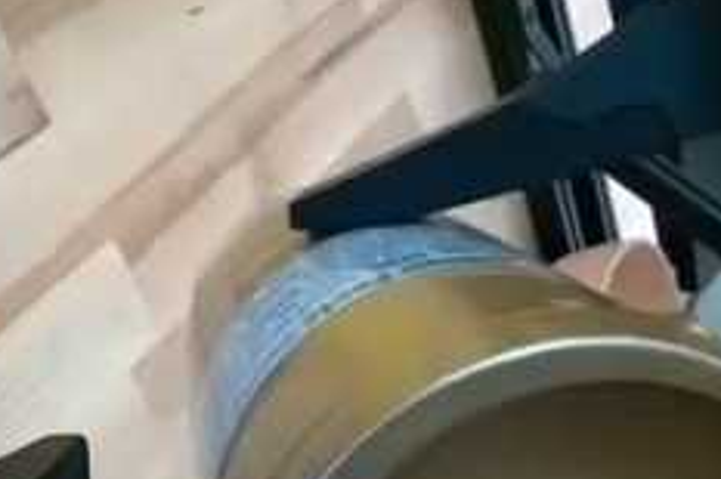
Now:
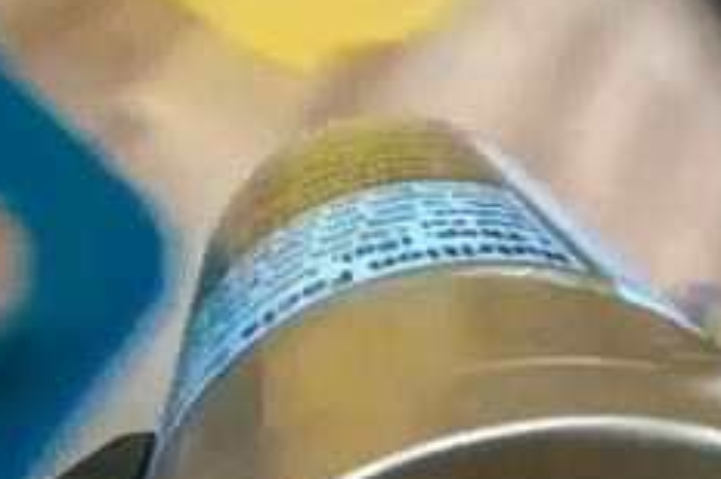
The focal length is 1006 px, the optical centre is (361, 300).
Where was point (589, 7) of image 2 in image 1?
[360, 6]
